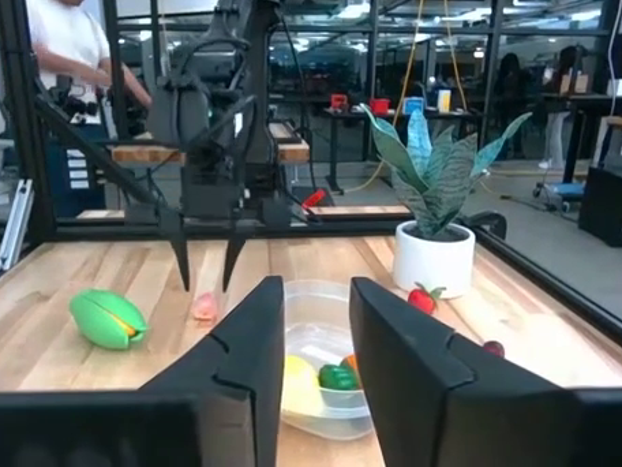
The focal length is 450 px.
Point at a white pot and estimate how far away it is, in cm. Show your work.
Position in the image: (431, 262)
Edges: (395, 256), (472, 263)
Span in the image = √((472 − 395)² + (263 − 256)²) = 77 px
Real span ≈ 9.4 cm
Depth = focal length × real span ÷ span in the image = 450 × 9.4 ÷ 77 = 54.9 cm
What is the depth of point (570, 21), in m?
4.054
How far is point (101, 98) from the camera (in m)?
1.966
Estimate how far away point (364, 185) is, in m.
4.109
